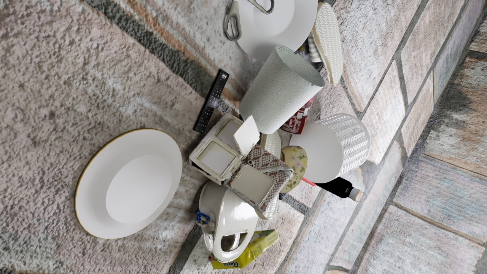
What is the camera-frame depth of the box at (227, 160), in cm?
71.7
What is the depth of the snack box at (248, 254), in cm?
99.6
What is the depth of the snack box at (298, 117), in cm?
96.4
